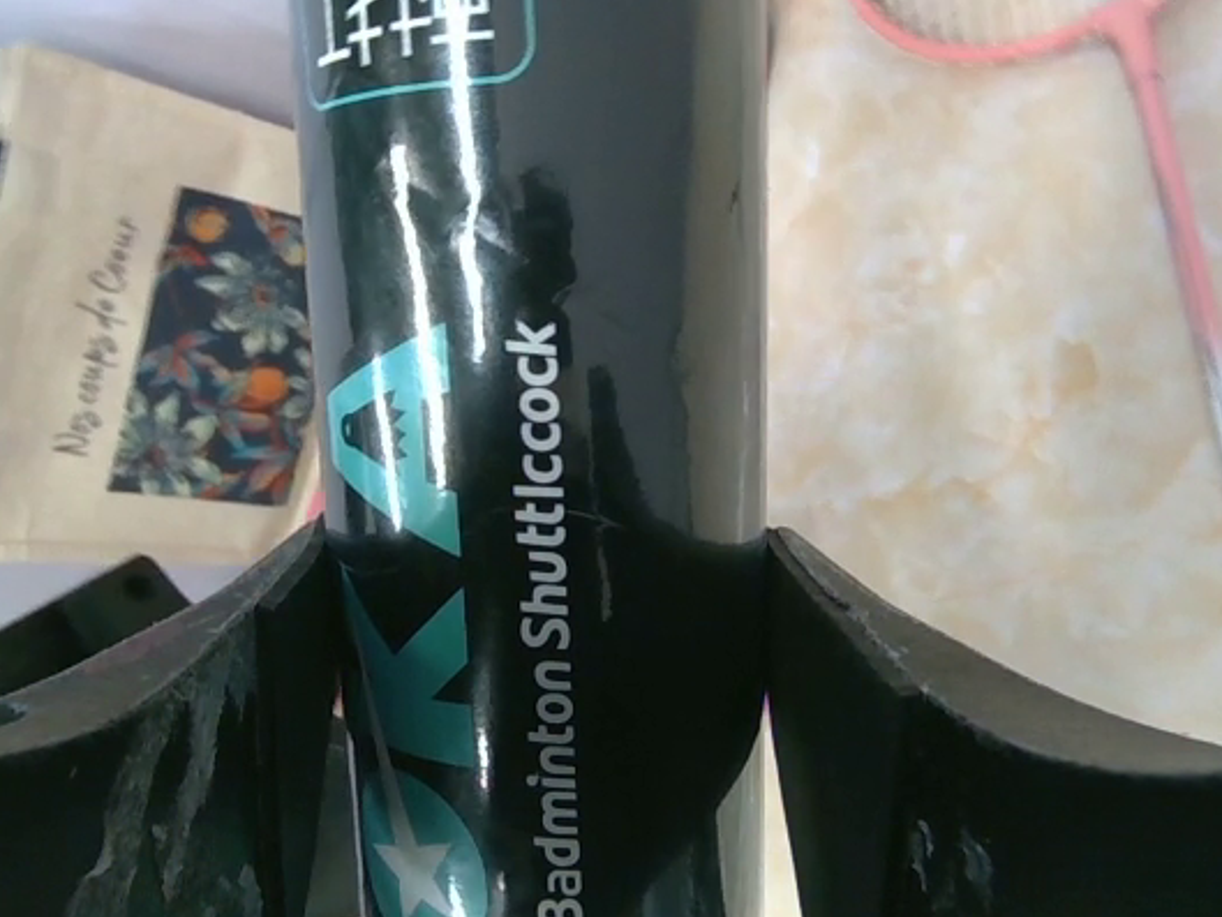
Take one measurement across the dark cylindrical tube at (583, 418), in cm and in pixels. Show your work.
Real span: about 5.6 cm
Opposite edges: (326, 418), (761, 418)
Span in pixels = 761 - 326 = 435 px
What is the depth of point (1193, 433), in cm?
26.9
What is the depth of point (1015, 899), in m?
0.063
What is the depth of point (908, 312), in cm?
34.7
